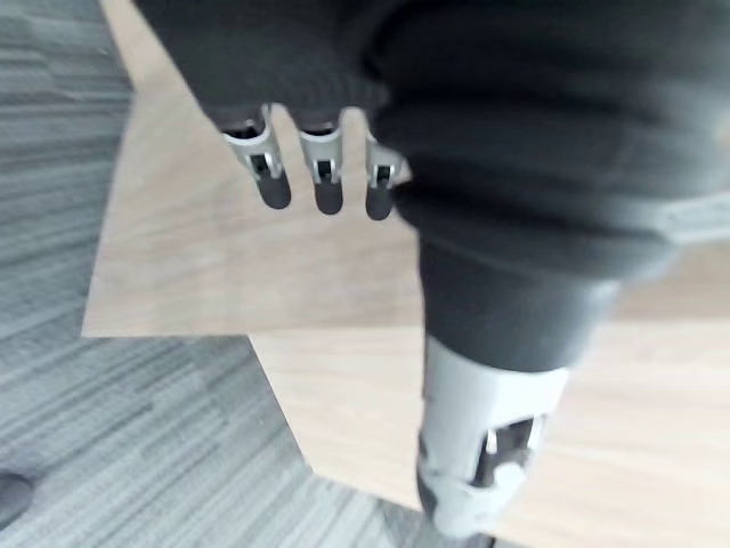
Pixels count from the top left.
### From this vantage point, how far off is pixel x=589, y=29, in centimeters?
The distance between the lens and pixel x=589, y=29 is 6.1 centimeters.

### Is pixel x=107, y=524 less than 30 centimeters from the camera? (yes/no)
no

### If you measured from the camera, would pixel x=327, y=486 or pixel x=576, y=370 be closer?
From the camera's viewpoint, the closer of pixel x=327, y=486 and pixel x=576, y=370 is pixel x=576, y=370.

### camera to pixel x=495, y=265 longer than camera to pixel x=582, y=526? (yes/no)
no

